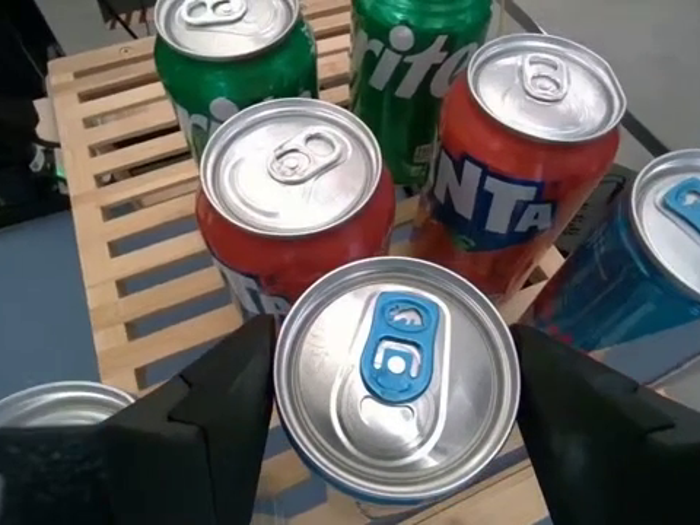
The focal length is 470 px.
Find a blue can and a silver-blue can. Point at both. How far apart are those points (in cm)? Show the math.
Blue can: at (689, 274), depth: about 11.2 cm
Silver-blue can: at (397, 371), depth: about 9.3 cm
Offset across the image: about 7.4 cm
Depth offset = 11.2 - 9.3 = 1.9 cm
Straight-line distance = sqrt(offset across the image^2 + depth offset^2) = sqrt(7.4^2 + 1.9^2) = 7.6 cm
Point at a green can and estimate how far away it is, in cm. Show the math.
Location: (235, 56)
Edges: (165, 85), (308, 26)
Size in the image = sqrt((308 - 165)^2 + (85 - 26)^2) = 155 px
Actual size: about 5.9 cm
Distance = focal length * actual size / size in the image = 470 * 5.9 / 155 = 17.9 cm
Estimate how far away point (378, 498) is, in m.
0.084
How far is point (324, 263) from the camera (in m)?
0.138
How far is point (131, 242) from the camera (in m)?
0.276
